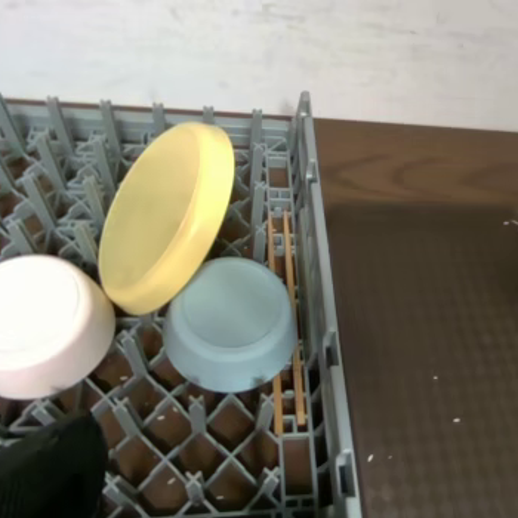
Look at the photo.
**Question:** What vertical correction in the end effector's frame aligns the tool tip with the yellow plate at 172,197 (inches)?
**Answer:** 2.0 inches down

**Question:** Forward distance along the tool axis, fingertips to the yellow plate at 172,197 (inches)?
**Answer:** approx. 12.2 inches

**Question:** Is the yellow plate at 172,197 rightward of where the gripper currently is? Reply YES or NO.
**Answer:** NO

